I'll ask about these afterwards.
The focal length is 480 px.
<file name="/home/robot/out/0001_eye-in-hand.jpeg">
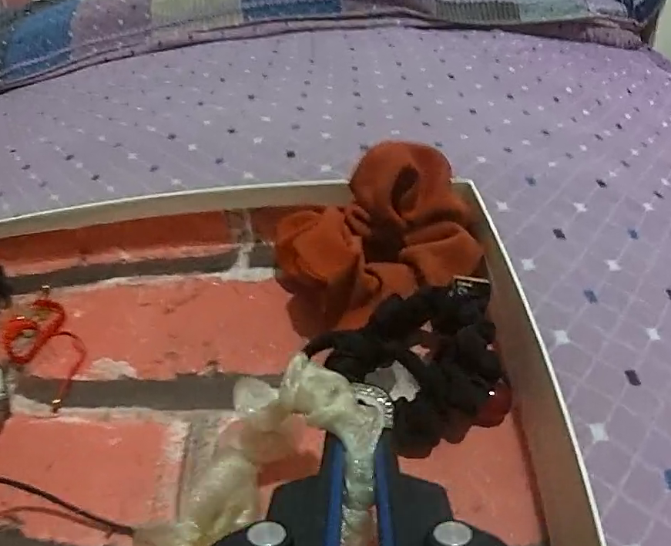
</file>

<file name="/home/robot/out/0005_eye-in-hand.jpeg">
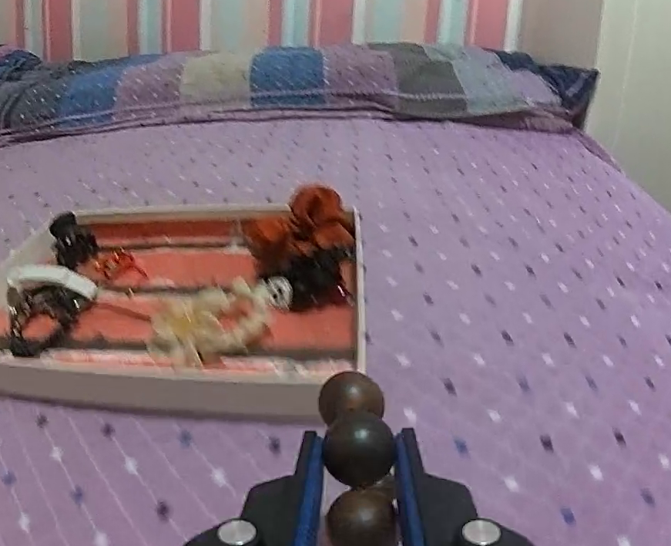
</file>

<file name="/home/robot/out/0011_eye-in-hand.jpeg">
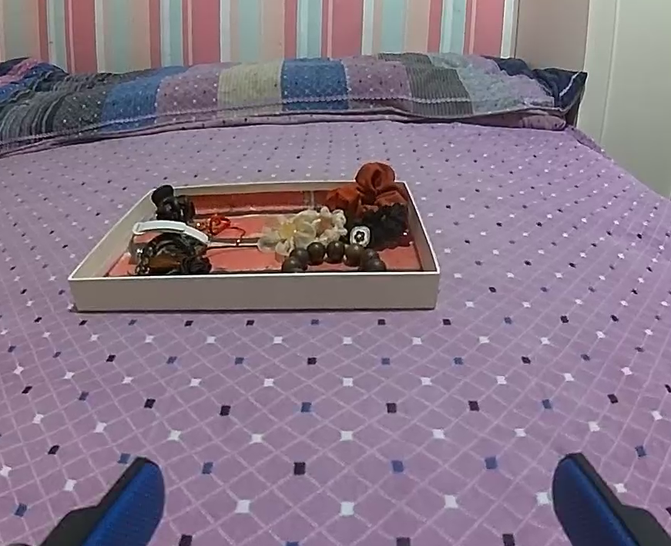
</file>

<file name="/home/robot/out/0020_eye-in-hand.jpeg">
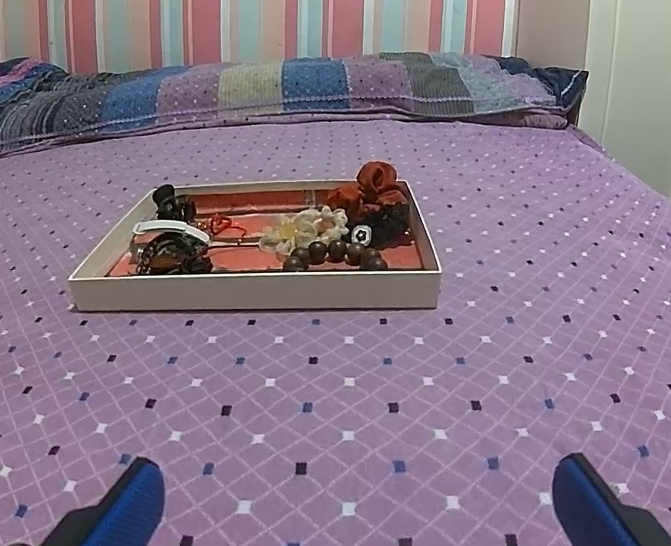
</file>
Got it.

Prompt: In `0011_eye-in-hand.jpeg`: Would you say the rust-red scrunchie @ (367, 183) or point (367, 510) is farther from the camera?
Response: rust-red scrunchie @ (367, 183)

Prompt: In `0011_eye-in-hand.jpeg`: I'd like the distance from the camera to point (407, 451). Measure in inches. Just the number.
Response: 9.8

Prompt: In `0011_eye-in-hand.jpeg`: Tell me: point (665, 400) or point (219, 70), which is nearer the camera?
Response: point (665, 400)

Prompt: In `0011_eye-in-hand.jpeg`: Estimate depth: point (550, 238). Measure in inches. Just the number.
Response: 20.4

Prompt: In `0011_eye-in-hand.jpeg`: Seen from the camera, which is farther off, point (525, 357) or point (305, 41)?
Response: point (305, 41)

